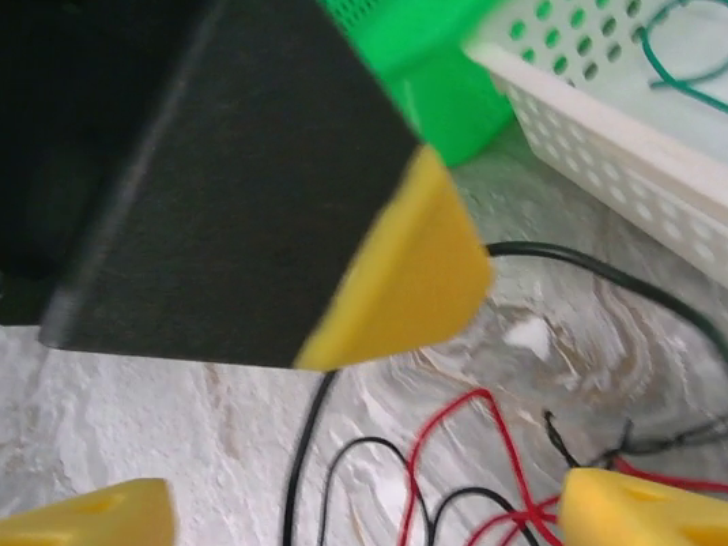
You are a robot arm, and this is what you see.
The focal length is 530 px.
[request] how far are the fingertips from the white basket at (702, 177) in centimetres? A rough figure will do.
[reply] Approximately 13 cm.
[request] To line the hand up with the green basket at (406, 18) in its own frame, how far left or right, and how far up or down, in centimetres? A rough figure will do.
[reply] Right: 4 cm, then up: 9 cm.
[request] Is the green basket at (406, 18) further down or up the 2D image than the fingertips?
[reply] Up.
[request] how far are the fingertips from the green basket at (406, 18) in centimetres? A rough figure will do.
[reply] Approximately 43 cm.
